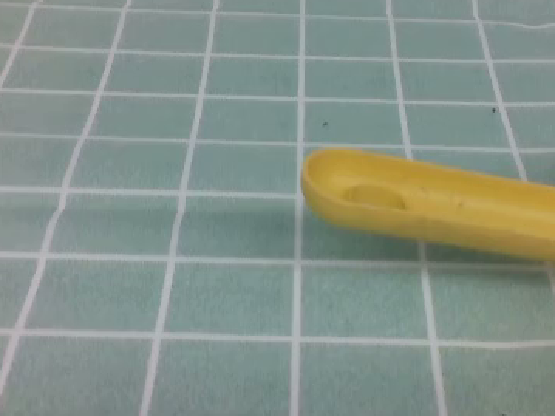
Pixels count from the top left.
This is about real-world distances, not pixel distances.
The estimated distance from the spot at pixel <16, 149> to the spot at pixel <419, 166> is twenty-one centimetres.
The photo places the spot at pixel <91, 71> at a depth of fifty centimetres.
The distance from the camera to the spot at pixel <16, 149> exceeds that to the spot at pixel <61, 398> by twelve centimetres.
Taking depth into account, the spot at pixel <554, 113> and the spot at pixel <105, 217> are twenty-three centimetres apart.
The spot at pixel <419, 166> sits thirty-two centimetres from the camera.
The estimated depth of the spot at pixel <91, 221> from the camera is forty centimetres.
